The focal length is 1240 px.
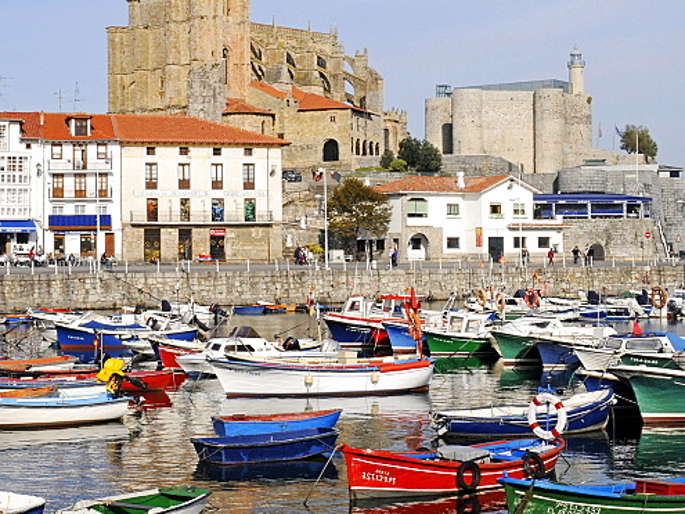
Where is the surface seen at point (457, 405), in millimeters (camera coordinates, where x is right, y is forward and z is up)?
(3704, 41443, -4828)

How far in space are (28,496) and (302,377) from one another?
18.0 metres

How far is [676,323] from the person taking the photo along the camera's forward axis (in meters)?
73.4

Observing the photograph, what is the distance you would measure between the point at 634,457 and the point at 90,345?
2733cm

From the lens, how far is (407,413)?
1542 inches

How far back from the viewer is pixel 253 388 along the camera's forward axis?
40354mm

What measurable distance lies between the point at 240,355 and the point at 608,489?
19.2 metres

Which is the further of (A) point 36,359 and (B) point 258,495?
(A) point 36,359

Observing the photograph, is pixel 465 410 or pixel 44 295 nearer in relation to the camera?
pixel 465 410

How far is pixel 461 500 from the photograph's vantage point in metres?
26.9

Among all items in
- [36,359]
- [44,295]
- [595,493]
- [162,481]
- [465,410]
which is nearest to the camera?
[595,493]

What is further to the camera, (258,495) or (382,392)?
(382,392)

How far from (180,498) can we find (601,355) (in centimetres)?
2359

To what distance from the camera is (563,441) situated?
31.2 metres

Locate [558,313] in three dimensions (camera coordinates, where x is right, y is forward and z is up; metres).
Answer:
(11.05, 65.83, -2.90)

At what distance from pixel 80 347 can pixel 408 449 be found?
2335 cm

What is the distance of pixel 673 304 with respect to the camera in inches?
2956

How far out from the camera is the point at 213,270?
76.9m

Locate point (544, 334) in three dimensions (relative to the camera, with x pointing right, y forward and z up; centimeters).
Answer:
(798, 5077, -307)

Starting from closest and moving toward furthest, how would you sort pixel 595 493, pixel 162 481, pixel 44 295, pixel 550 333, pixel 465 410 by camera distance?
pixel 595 493 → pixel 162 481 → pixel 465 410 → pixel 550 333 → pixel 44 295

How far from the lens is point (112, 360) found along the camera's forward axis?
40.5 m

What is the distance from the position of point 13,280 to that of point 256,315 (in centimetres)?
1420

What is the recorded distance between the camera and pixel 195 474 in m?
29.1
